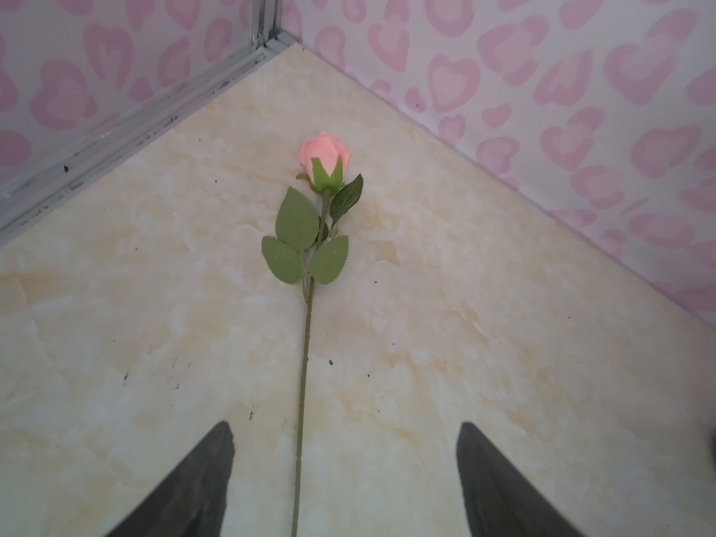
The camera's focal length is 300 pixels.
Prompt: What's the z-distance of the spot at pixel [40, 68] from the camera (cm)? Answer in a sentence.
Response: The distance from the camera to the spot at pixel [40, 68] is 25.7 cm.

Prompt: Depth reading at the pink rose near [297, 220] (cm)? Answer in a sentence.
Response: The pink rose near [297, 220] lies at roughly 30.3 cm from the camera.

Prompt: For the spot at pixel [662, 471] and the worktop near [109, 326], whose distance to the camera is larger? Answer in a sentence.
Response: Of the spot at pixel [662, 471] and the worktop near [109, 326], the more distant from the viewpoint is the spot at pixel [662, 471].

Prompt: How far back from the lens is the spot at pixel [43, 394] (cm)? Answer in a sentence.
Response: The spot at pixel [43, 394] appears at a camera distance of 19.2 cm.

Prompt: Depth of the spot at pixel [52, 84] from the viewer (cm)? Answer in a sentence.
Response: By my estimate, the spot at pixel [52, 84] is 27.1 cm from the camera.

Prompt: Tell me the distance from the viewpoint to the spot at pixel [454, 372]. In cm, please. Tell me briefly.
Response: The depth of the spot at pixel [454, 372] is 30.4 cm.

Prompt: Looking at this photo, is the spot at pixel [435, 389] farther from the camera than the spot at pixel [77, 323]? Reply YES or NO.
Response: YES

